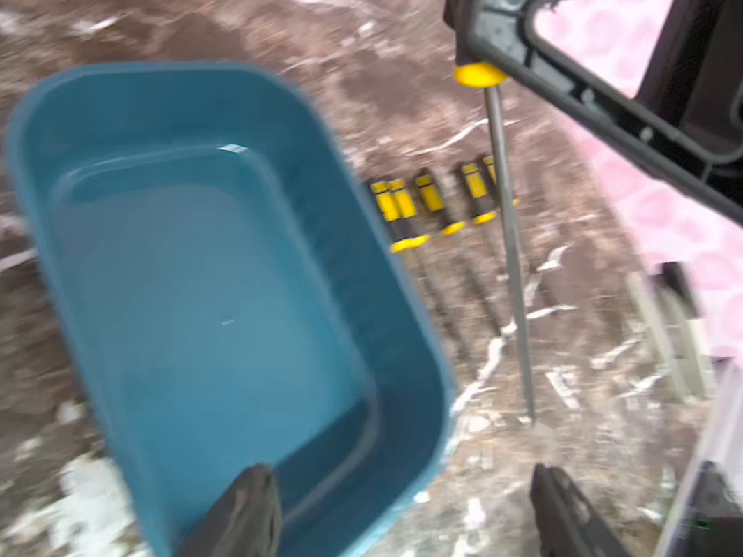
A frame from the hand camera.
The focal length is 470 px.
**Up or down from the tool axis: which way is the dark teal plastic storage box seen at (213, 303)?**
down

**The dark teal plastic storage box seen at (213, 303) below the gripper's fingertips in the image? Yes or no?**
no

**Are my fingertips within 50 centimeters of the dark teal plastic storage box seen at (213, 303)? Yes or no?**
yes

